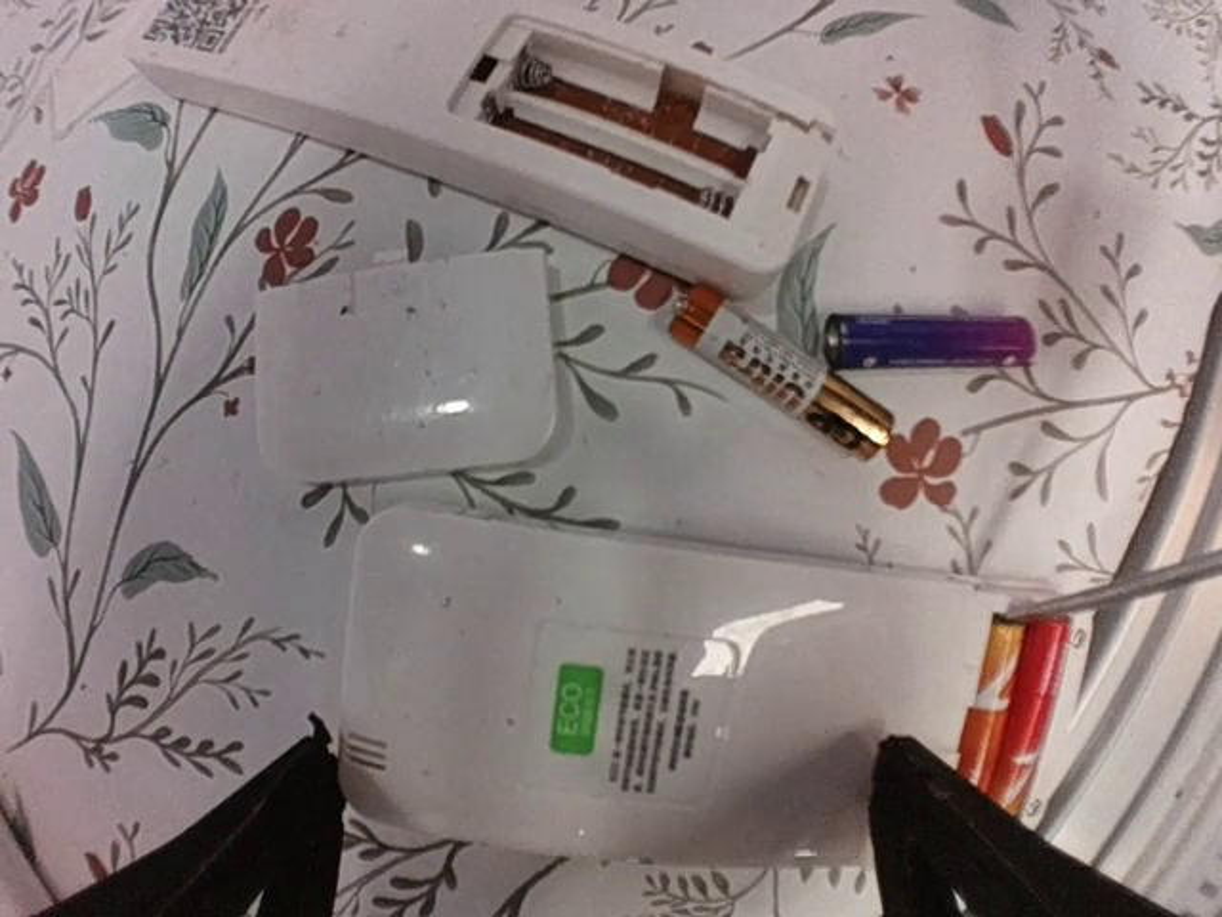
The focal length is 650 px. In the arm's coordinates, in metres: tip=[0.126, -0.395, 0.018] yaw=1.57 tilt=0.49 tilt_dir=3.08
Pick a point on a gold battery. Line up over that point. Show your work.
Gold battery: pixel (842, 411)
Spot straight below the gripper: (608, 778)
Offset right in the image ~ 0.040 m
Offset up in the image ~ 0.059 m
Image right, in the arm's axes = (cos(yaw), sin(yaw)) = (cos(1.57), sin(1.57)) = (0.001, 1.000)
Image up, in the arm's axes = (-sin(yaw), cos(yaw)) = (-1.000, 0.001)
Move = offset right * image right + offset up * image up = 0.040 * (0.001, 1.000) + 0.059 * (-1.000, 0.001) = (-0.059, 0.040) m
Goal = tip + move = (0.126, -0.395) + (-0.059, 0.040) = (0.067, -0.355) m
Length of the move = sqrt((-0.059)**2 + 0.040**2) = 0.071 m
Lined up before moving (within 0.02 m)? 0.071 >= 0.02, so no
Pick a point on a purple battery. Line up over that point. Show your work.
Purple battery: pixel (860, 342)
Spot straight below the gripper: (608, 778)
Offset right in the image ~ 0.044 m
Offset up in the image ~ 0.071 m
Image right, in the arm's axes = (cos(yaw), sin(yaw)) = (cos(1.57), sin(1.57)) = (0.001, 1.000)
Image up, in the arm's axes = (-sin(yaw), cos(yaw)) = (-1.000, 0.001)
Move = offset right * image right + offset up * image up = 0.044 * (0.001, 1.000) + 0.071 * (-1.000, 0.001) = (-0.071, 0.044) m
Goal = tip + move = (0.126, -0.395) + (-0.071, 0.044) = (0.055, -0.351) m
Length of the move = sqrt((-0.071)**2 + 0.044**2) = 0.084 m
Lined up before moving (within 0.02 m)? 0.084 >= 0.02, so no
